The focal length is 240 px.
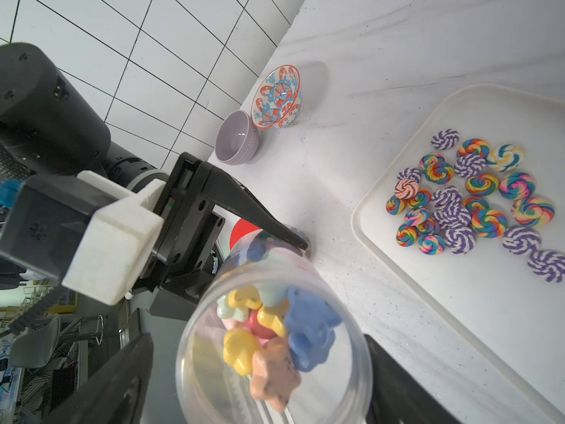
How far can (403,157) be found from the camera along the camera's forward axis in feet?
1.15

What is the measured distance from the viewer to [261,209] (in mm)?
163

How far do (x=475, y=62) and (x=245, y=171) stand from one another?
40.5 centimetres

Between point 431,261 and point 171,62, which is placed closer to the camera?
point 431,261

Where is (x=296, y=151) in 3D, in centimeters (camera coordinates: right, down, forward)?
(2.3, -11.1, 47.5)

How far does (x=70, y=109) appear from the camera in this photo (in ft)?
0.42

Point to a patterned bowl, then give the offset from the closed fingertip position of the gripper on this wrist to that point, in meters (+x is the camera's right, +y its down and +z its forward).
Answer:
[276, 97], offset (-0.005, -0.280, 0.418)

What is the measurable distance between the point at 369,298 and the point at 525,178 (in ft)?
0.66

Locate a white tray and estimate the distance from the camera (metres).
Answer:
(473, 330), 0.274 metres

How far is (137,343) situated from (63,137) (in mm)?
130

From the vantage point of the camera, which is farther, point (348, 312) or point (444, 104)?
point (444, 104)

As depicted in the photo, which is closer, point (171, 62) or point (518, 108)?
point (518, 108)

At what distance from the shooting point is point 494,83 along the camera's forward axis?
1.021 ft

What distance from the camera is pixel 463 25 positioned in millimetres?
344

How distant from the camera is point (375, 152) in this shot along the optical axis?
37.8cm

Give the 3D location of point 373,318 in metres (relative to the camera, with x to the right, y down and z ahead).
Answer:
(0.117, 0.132, 0.332)

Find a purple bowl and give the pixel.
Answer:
[238, 141]

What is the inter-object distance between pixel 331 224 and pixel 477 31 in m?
0.29

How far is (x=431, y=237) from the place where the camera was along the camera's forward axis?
0.30 metres

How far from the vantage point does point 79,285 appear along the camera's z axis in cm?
7.9
